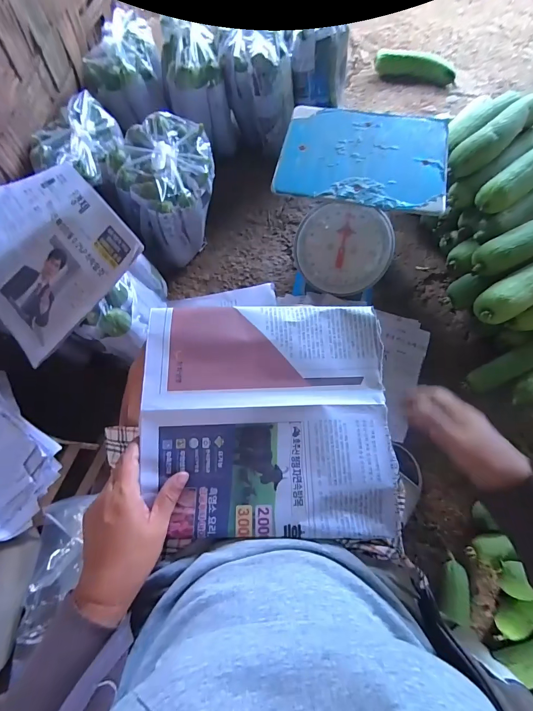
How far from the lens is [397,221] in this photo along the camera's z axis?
35.39 inches

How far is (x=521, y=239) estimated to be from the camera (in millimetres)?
615

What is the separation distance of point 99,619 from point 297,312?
348 mm

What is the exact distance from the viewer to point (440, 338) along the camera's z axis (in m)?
0.76

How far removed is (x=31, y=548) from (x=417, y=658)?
65.8cm

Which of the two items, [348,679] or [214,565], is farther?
[214,565]

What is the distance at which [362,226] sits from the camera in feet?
2.24

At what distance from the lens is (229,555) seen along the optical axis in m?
0.32

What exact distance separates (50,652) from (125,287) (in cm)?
49.3

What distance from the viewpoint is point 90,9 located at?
862 mm

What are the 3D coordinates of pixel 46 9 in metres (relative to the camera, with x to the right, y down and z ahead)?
(-0.490, -0.769, 0.724)

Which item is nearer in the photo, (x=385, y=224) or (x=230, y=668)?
(x=230, y=668)

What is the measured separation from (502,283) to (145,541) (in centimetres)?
71.9

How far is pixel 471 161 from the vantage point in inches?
25.06

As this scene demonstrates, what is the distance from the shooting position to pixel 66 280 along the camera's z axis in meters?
0.54

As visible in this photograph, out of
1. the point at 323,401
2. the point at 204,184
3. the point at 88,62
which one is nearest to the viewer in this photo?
the point at 323,401

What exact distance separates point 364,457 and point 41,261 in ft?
2.00

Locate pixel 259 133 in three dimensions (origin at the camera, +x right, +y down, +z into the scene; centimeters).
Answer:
(-2.1, -62.8, 92.2)

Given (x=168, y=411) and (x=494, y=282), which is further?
(x=494, y=282)

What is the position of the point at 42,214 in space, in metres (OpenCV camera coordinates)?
(-0.433, -0.273, 0.628)

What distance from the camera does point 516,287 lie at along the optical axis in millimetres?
603

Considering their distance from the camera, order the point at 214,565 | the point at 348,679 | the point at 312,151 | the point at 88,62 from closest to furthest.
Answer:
the point at 348,679 → the point at 214,565 → the point at 312,151 → the point at 88,62

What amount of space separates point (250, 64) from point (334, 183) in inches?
18.15
